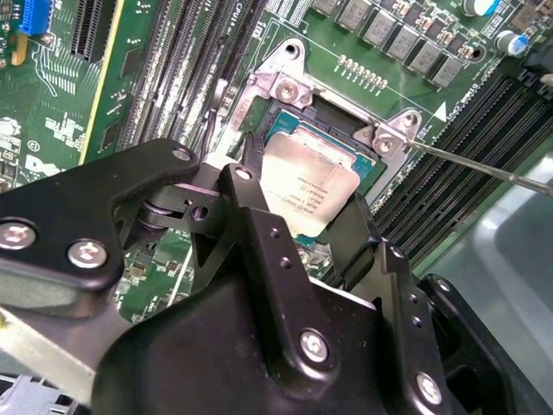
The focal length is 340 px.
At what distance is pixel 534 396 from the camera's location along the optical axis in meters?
0.09

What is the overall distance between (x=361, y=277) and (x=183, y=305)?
75 millimetres

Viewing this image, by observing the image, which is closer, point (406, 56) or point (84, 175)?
point (84, 175)

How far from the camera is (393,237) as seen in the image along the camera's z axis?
174mm

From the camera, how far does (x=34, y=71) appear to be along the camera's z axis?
0.440ft

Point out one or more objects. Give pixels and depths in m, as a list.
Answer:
- cpu (307,185): 0.151 m

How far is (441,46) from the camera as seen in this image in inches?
4.94

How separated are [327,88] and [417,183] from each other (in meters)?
0.06

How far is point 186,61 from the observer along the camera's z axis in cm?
13.0

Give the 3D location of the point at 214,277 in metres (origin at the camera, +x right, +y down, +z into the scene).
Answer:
(-0.017, 0.020, 0.096)

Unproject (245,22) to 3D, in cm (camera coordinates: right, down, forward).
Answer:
(-1.1, -6.6, 12.3)

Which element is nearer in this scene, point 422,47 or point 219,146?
point 422,47

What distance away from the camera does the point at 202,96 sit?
0.14m

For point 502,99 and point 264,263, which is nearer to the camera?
point 264,263

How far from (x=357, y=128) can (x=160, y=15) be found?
0.09m

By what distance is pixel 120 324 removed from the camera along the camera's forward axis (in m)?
0.07

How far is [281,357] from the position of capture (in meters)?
0.06

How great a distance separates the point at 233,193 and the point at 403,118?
84 millimetres
